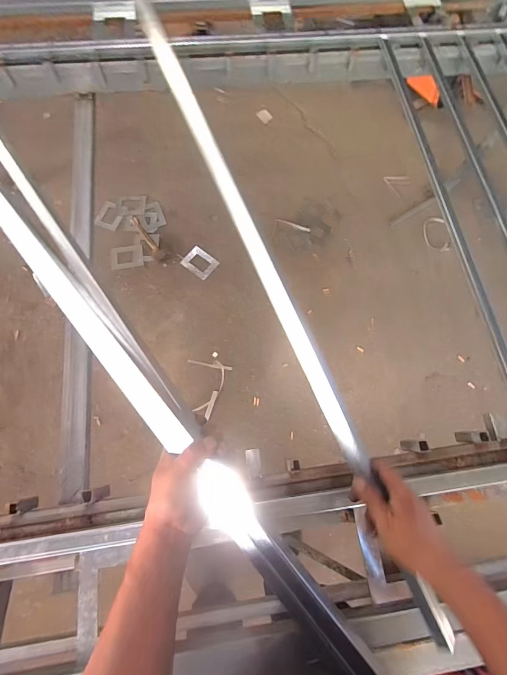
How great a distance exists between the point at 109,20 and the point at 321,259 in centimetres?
119.7

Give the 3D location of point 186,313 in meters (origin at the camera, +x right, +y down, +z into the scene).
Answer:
(-0.311, -0.112, 1.619)

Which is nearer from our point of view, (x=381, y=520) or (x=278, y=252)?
(x=381, y=520)

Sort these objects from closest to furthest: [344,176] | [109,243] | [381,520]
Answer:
[381,520] < [109,243] < [344,176]

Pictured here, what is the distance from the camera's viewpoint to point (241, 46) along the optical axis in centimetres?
97.4

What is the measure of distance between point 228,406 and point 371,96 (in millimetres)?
1961

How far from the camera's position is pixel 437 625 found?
43.2 centimetres

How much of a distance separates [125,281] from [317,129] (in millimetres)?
1449

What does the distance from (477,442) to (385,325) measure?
102.5 cm

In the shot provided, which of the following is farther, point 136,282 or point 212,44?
point 136,282

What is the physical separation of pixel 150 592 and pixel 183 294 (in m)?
1.401

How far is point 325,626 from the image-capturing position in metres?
0.379

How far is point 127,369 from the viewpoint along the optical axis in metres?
0.497

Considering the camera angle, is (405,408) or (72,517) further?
(405,408)

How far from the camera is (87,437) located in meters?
0.737

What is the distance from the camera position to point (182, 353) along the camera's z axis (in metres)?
1.562

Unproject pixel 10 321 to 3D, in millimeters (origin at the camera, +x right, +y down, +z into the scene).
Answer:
(-1116, -72, 1610)

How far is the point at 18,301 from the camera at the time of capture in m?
1.626

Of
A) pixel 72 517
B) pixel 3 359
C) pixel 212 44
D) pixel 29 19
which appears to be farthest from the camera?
pixel 3 359

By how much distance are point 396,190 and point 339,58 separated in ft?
3.220

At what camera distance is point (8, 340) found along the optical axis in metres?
1.591

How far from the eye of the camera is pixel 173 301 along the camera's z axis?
65.11 inches

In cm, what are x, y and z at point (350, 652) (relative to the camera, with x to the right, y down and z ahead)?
(10.3, 33.4, 37.2)
